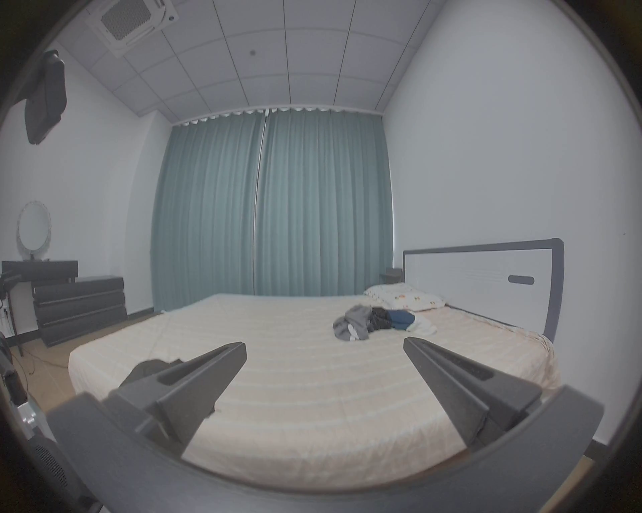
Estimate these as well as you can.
**which of point (201, 182) and point (215, 313) does the camera see from farther away**
point (201, 182)

**Point (455, 195) and point (203, 124): which one is nearer to the camera?**
point (455, 195)

**How much distance separates the camera from point (398, 120), in meters?**
about 1.66m

**Can you tell how far point (350, 245) is from the camera, in meters?**
about 2.06m

**Depth estimate for point (318, 184), please. Answer in meters.**
about 2.03m

